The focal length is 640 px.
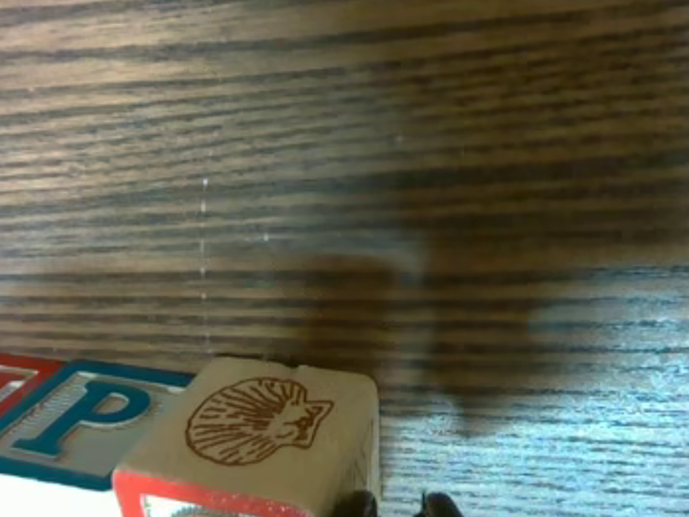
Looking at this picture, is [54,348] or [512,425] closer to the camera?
[512,425]

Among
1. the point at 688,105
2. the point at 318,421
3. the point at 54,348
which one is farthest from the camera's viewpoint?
the point at 54,348

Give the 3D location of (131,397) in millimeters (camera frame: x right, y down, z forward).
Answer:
(-37, 24, 112)

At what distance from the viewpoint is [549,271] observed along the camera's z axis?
0.09m

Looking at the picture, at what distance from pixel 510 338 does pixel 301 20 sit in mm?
54

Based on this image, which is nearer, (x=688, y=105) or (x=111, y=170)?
(x=688, y=105)

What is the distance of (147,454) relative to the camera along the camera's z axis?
0.299ft

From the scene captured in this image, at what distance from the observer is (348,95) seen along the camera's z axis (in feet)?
0.29

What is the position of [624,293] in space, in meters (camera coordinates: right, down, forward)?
(0.039, 0.005, 0.087)

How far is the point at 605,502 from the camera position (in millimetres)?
101

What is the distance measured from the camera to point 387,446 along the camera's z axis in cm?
11.0

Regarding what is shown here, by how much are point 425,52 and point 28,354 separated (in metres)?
0.10

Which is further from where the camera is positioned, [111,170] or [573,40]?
[111,170]

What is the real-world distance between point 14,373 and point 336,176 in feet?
0.24

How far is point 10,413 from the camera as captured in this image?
11.1cm

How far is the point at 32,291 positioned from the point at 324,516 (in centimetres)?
7.1

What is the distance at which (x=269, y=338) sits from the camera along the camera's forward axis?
4.27 inches

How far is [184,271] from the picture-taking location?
0.355ft

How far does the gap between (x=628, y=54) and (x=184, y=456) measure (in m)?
0.08

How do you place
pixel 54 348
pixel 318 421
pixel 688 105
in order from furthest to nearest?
pixel 54 348, pixel 318 421, pixel 688 105

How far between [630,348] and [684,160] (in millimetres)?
28

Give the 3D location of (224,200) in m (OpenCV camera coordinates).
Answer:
(-0.018, -0.009, 0.101)

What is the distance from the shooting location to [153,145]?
0.10m
